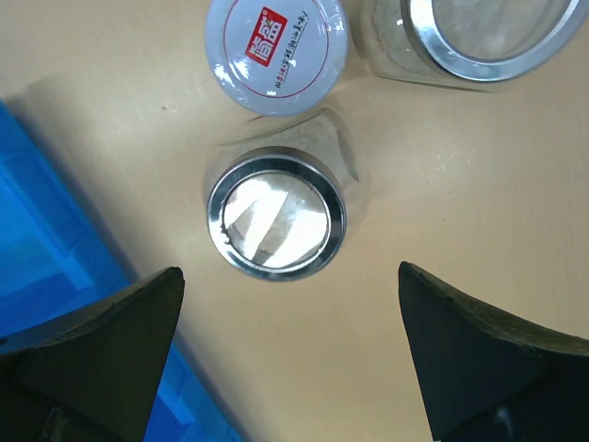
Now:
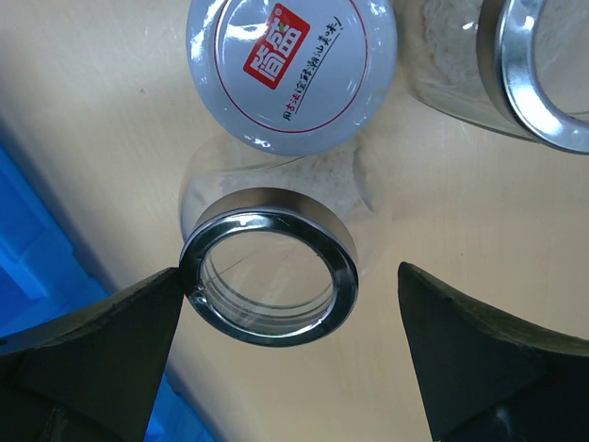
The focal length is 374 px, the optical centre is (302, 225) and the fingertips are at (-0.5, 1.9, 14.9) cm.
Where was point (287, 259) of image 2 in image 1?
[289, 200]
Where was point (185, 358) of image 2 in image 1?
[210, 354]
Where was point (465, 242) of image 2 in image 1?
[444, 209]
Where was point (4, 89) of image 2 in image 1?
[55, 118]
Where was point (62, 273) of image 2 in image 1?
[104, 267]
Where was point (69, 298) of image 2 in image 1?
[109, 288]
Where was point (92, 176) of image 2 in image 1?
[125, 186]
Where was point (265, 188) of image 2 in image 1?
[267, 147]
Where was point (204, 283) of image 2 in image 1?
[226, 226]
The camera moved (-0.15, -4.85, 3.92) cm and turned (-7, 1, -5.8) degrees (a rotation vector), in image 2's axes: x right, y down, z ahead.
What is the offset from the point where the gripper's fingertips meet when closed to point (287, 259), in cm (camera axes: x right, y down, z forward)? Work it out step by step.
In image 1: (289, 200)
Lens distortion: small
With the camera's turn undone = (289, 200) rotated by (7, -1, 5.8) degrees = (287, 152)
Disparity in y = 152 - 259 = -107 px
Pixels from centre = 152 - 225 = -73 px
Depth = (focal length * move down - pixels from centre * move ahead) / disparity = (374 * (-4.85) - (-73) * 3.92) / (-107) = (-1813.9 - (-286.16)) / (-107) = -1527.74 / (-107) = 14.3 cm
Right of the camera = (x - centre x) * depth / focal length = (287 - 302) * 14.3 / 374 = -0.6 cm
Down from the camera = (y - centre y) * depth / focal length = (259 - 225) * 14.3 / 374 = 1.3 cm
Offset = (right, down, depth) - fingertips = (-0.6, 1.3, 14.3) - (-0.5, 1.9, 14.9) = (-0.1, -0.6, -0.6) cm
Would the fingertips close on that exact spot? yes
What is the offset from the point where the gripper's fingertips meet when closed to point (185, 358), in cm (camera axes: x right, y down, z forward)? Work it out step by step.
In image 1: (210, 354)
Lens distortion: small
With the camera's turn undone = (210, 354) rotated by (7, -1, 5.8) degrees = (196, 295)
Disparity in y = 295 - 358 = -63 px
Pixels from centre = 295 - 225 = 70 px
Depth = (focal length * move down - pixels from centre * move ahead) / disparity = (374 * (-4.85) - 70 * 3.92) / (-63) = (-1813.9 - 274.4) / (-63) = -2088.3 / (-63) = 33.1 cm
Right of the camera ~ -10.4 cm
Down from the camera ~ 11.9 cm
Offset = (right, down, depth) - fingertips = (-10.4, 11.9, 33.1) - (-0.5, 1.9, 14.9) = (-9.9, 10.0, 18.2) cm
Would the fingertips close on that exact spot? no
